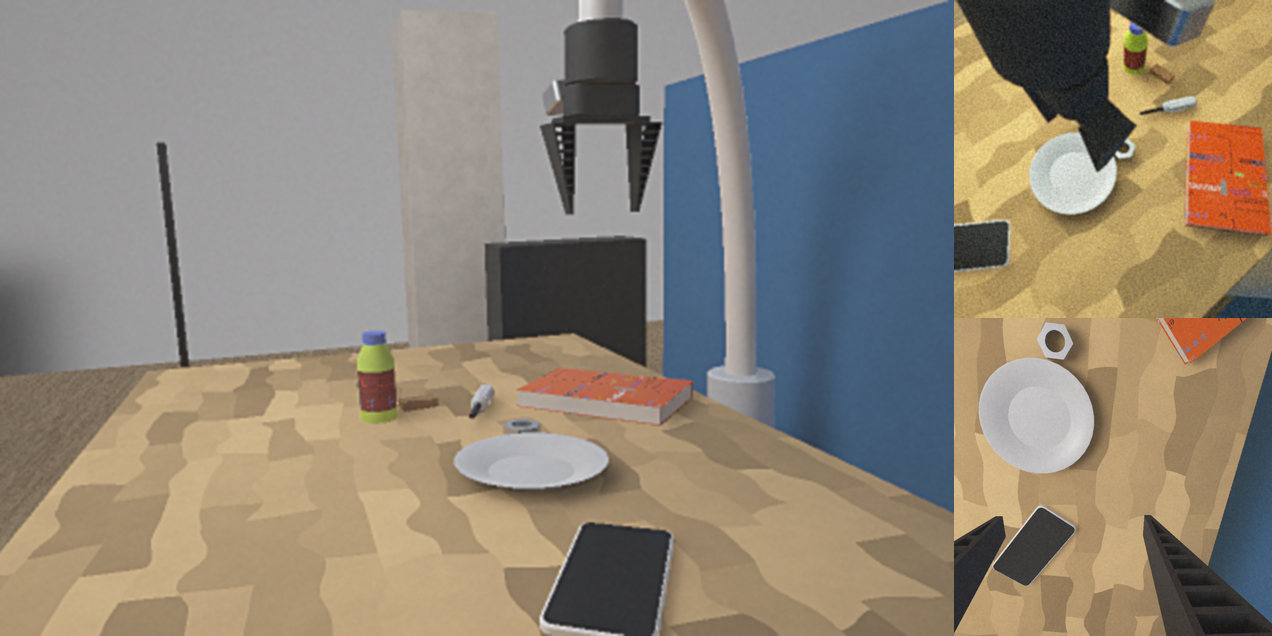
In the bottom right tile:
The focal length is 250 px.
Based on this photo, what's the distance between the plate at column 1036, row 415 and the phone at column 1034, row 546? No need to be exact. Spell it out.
nine inches

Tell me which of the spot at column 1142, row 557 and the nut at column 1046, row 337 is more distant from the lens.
the spot at column 1142, row 557

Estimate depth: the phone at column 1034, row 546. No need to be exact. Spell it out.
sixteen inches

